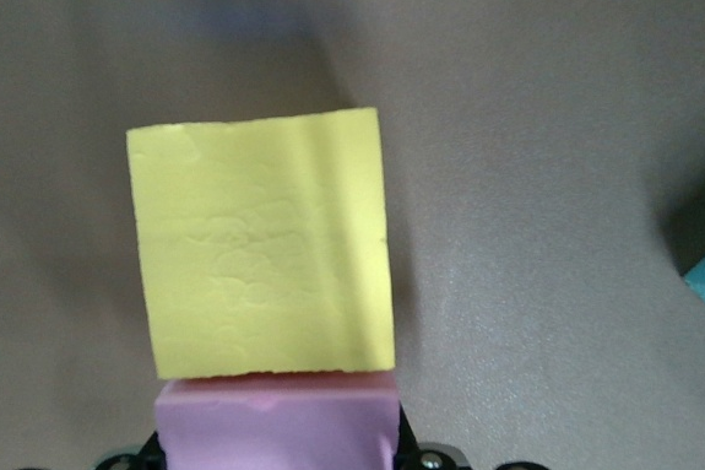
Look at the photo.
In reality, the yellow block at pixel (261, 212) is 0.058 meters wide.
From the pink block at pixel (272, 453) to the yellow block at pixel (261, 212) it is 0.059 meters.
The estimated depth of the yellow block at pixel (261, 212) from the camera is 0.110 meters.
